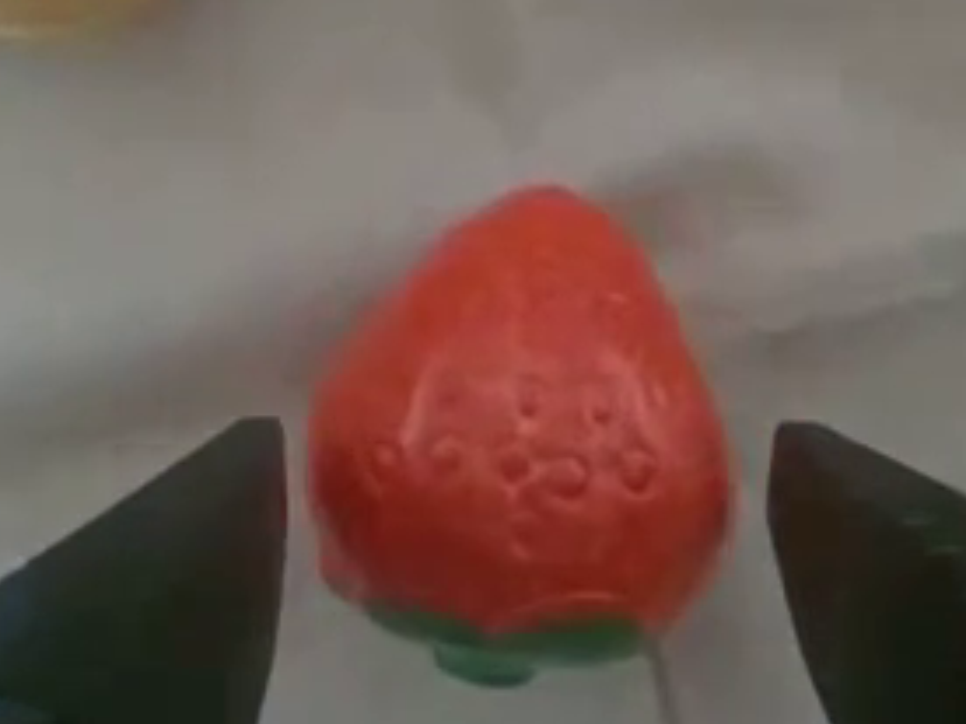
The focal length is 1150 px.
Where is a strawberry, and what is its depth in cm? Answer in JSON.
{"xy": [523, 442], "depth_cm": 10.6}
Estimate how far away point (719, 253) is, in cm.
14.0
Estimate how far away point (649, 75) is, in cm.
14.1
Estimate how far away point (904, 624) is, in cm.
8.1
